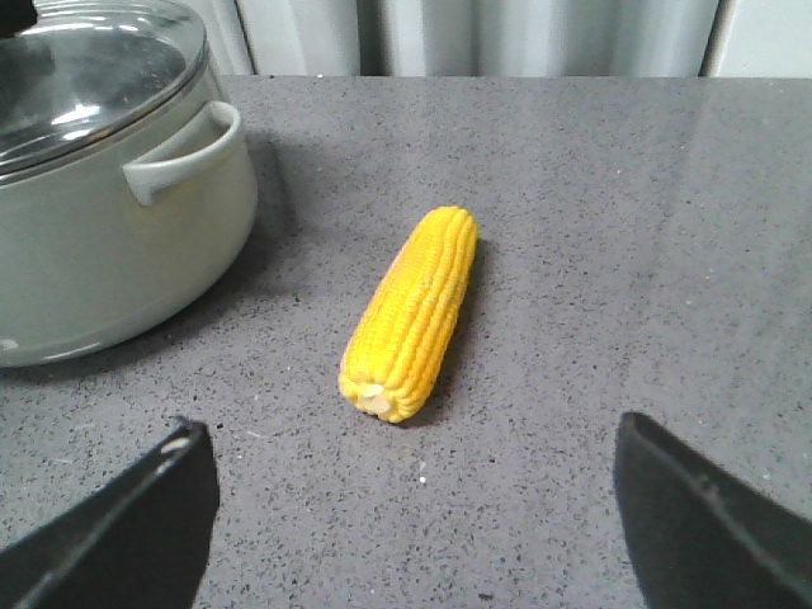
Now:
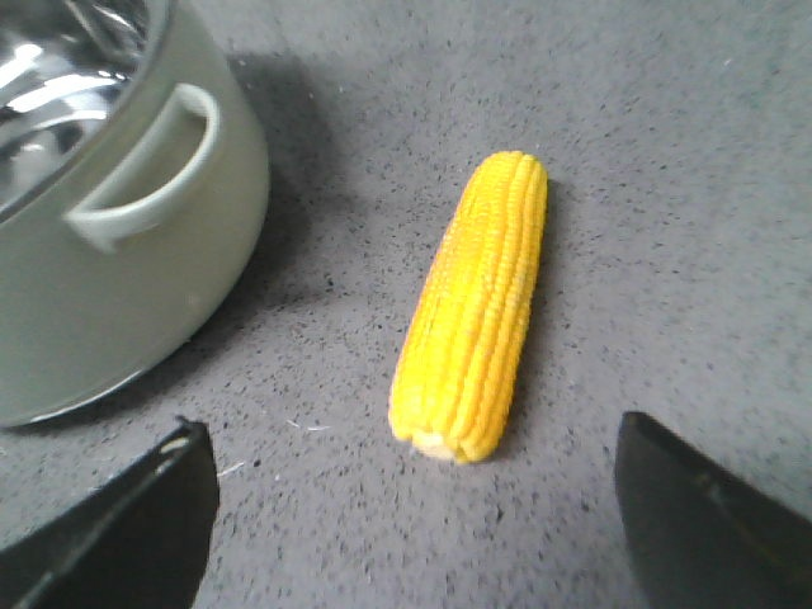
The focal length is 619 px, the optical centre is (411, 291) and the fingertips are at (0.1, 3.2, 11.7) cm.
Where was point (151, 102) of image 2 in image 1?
[187, 110]
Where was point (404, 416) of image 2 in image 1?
[351, 372]
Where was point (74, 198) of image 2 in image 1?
[126, 158]
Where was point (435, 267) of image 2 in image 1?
[385, 276]
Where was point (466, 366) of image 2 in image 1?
[404, 334]
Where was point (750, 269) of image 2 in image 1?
[628, 304]
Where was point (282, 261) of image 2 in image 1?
[257, 283]
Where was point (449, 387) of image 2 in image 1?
[390, 347]
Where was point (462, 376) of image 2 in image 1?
[400, 341]
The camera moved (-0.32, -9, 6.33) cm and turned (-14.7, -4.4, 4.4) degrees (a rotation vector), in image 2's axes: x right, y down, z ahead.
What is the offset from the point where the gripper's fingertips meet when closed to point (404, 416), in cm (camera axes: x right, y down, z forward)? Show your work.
Same point in image 1: (351, 372)
Lens distortion: small
Corrected for the turn = (351, 372) rotated by (14.7, 4.4, -4.4) degrees = (399, 215)
Disparity in y = 215 - 416 = -201 px
Pixels from centre = 215 - 291 = -76 px
Depth = (focal length * move down - pixels from centre * move ahead) / disparity = (619 * (-9) - (-76) * 6.33) / (-201) = (-5571 - (-481.08)) / (-201) = -5089.92 / (-201) = 25.3 cm
Right of the camera = (x - centre x) * depth / focal length = (404 - 411) * 25.3 / 619 = -0.3 cm
Down from the camera = (y - centre y) * depth / focal length = (416 - 291) * 25.3 / 619 = 5.1 cm
Offset = (right, down, depth) - fingertips = (-0.3, 5.1, 25.3) - (0.1, 3.2, 11.7) = (-0.4, 1.9, 13.6) cm
Between the fingers? no
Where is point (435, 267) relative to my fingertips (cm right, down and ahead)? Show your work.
Same point in image 1: (385, 276)
Lens distortion: small
Corrected for the turn = (385, 276) rotated by (14.7, 4.4, -4.4) degrees = (425, 113)
Disparity in y = 113 - 267 = -154 px
Pixels from centre = 113 - 291 = -178 px
Depth = (focal length * move down - pixels from centre * move ahead) / disparity = (619 * (-9) - (-178) * 6.33) / (-154) = (-5571 - (-1126.74)) / (-154) = -4444.26 / (-154) = 28.9 cm
Right of the camera = (x - centre x) * depth / focal length = (435 - 411) * 28.9 / 619 = 1.1 cm
Down from the camera = (y - centre y) * depth / focal length = (267 - 291) * 28.9 / 619 = -1.1 cm
Offset = (right, down, depth) - fingertips = (1.1, -1.1, 28.9) - (0.1, 3.2, 11.7) = (1.0, -4.3, 17.2) cm
Between the fingers? no
